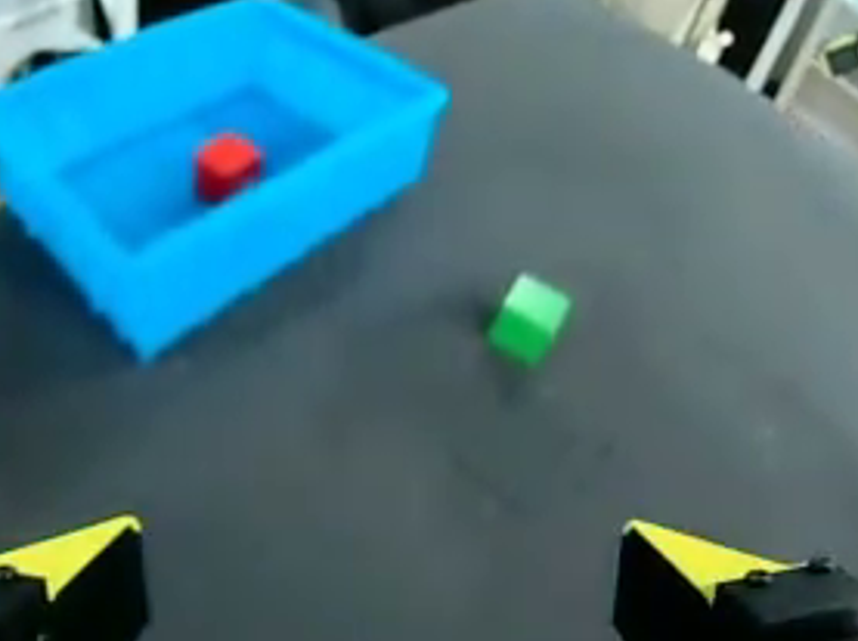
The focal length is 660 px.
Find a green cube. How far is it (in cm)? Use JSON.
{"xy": [531, 323], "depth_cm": 33.0}
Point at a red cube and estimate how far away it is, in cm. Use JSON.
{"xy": [224, 168], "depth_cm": 35.6}
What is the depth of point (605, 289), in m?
0.398
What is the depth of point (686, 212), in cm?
47.8
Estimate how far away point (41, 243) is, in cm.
32.3
